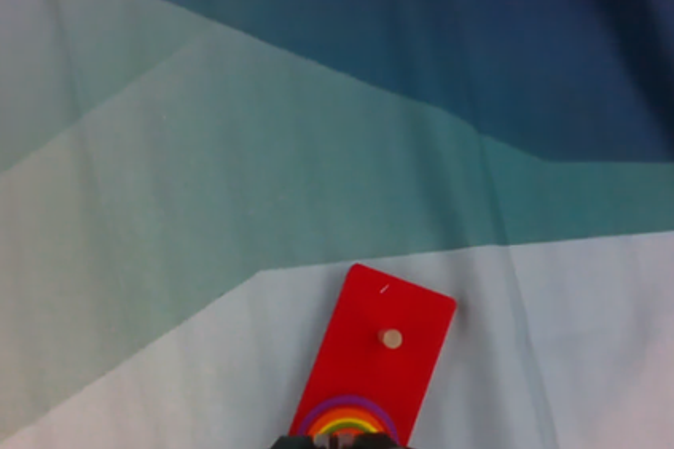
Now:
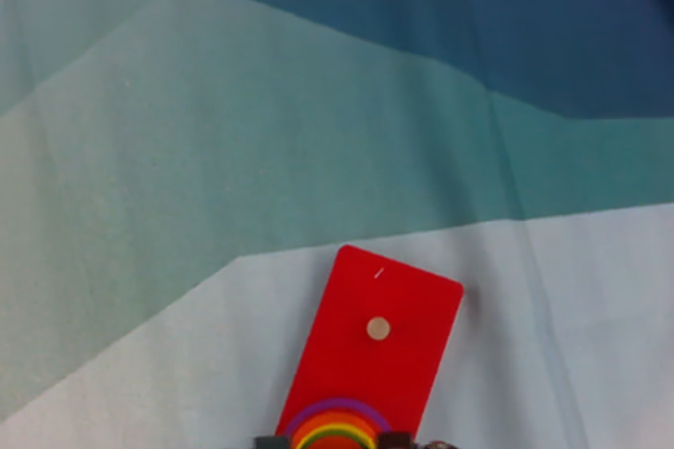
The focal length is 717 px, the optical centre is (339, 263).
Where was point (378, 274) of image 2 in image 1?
[383, 290]
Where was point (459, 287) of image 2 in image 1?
[452, 302]
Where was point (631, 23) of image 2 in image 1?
[601, 81]
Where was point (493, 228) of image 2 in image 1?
[481, 252]
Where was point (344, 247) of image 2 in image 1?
[355, 266]
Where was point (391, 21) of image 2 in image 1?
[397, 71]
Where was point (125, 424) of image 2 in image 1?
[157, 417]
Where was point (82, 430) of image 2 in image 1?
[118, 422]
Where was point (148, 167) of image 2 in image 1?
[182, 191]
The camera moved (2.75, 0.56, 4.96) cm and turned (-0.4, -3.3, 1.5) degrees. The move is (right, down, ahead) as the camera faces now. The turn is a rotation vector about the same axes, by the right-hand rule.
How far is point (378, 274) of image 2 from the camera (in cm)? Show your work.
In image 1: (383, 290)
Lens distortion: small
With the camera's turn undone = (383, 290) rotated by (0.4, 3.3, -1.5) degrees = (425, 283)
Shift in x = 425 − 378 = 47 px
Pixels from centre = 425 − 339 = 86 px
Depth = (focal length × move right − pixels from centre × move ahead) / shift = (717 × 2.75 − 86 × 4.96) / 47 = (1971.75 − 426.56) / 47 = 1545.19 / 47 = 32.9 cm
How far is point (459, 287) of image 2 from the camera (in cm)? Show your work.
In image 1: (452, 302)
Lens distortion: small
With the camera's turn undone = (452, 302) rotated by (0.4, 3.3, -1.5) degrees = (496, 294)
Shift in x = 496 − 459 = 37 px
Pixels from centre = 496 − 339 = 157 px
Depth = (focal length × move right − pixels from centre × move ahead) / shift = (717 × 2.75 − 157 × 4.96) / 37 = (1971.75 − 778.72) / 37 = 1193.03 / 37 = 32.2 cm
